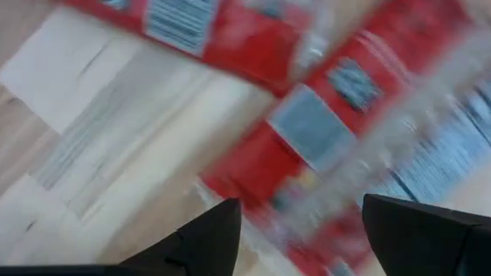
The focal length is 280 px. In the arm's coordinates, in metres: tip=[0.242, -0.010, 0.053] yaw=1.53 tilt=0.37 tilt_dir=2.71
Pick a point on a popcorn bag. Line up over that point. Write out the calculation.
Popcorn bag: pixel (259, 38)
Spot straight below the gripper: (283, 194)
Gap right in the picture ≈ -0.013 m
Gap up in the picture ≈ 0.079 m
Picture right, in the arm's axes = (cos(yaw), sin(yaw)) = (cos(1.53), sin(1.53)) = (0.041, 0.999)
Picture up, in the arm's axes = (-sin(yaw), cos(yaw)) = (-0.999, 0.041)
Move = gap right * picture right + gap up * picture up = -0.013 * (0.041, 0.999) + 0.079 * (-0.999, 0.041) = (-0.079, -0.010) m
New position = tip + move = (0.242, -0.010) + (-0.079, -0.010) = (0.163, -0.020) m
Length of the move = sqrt((-0.079)^2 + (-0.010)^2) = 0.080 m
Already lined up (within 0.02 m)? 0.080 >= 0.02, so no
